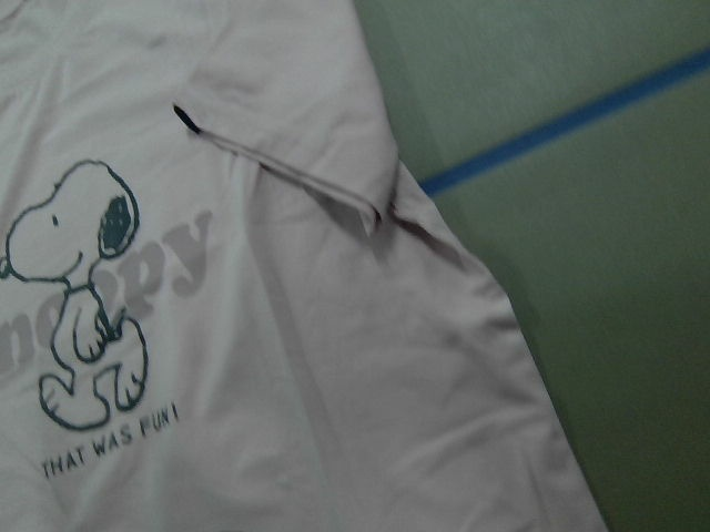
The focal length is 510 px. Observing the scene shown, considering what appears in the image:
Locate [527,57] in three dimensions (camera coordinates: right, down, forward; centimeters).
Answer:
(8.4, -10.2, 25.1)

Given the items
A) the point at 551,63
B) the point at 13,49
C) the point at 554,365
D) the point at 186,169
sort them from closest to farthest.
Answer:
the point at 554,365 → the point at 551,63 → the point at 186,169 → the point at 13,49

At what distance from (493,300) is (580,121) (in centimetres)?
9.3

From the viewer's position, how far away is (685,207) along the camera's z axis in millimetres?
217

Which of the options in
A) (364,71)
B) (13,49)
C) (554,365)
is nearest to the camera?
(554,365)

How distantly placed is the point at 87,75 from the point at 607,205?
0.340m

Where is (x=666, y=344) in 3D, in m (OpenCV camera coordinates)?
(0.128, 0.033, 0.211)

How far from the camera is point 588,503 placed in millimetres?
212

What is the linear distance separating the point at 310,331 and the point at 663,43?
214mm

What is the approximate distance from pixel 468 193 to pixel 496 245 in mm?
29

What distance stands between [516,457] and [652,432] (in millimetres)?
55

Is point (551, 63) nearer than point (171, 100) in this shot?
Yes

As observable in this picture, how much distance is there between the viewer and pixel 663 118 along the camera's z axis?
0.740ft

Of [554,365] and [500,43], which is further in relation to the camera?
[500,43]

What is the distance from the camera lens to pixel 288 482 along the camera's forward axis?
0.257 meters

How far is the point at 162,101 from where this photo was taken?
32.6 centimetres

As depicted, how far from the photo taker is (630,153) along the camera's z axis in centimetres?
22.8

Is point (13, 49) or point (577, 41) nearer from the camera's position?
point (577, 41)

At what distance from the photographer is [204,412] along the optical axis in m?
0.279

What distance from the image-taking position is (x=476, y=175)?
250 mm

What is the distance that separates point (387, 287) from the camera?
0.837ft

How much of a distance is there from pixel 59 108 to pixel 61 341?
16.5cm

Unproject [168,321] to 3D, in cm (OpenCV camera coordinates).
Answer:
(-10.9, 3.3, 29.6)
